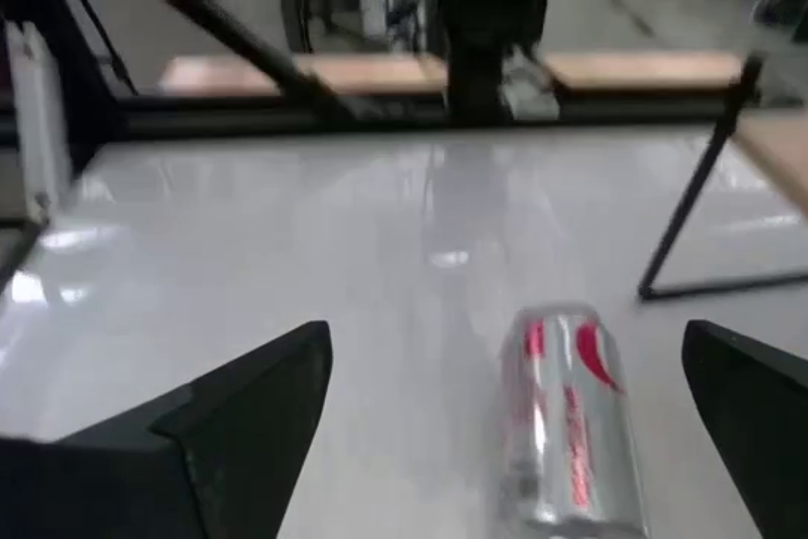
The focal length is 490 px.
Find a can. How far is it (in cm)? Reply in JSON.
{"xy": [569, 419], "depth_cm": 22.1}
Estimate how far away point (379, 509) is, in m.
0.251
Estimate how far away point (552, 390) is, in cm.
23.5
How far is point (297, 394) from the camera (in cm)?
8.8
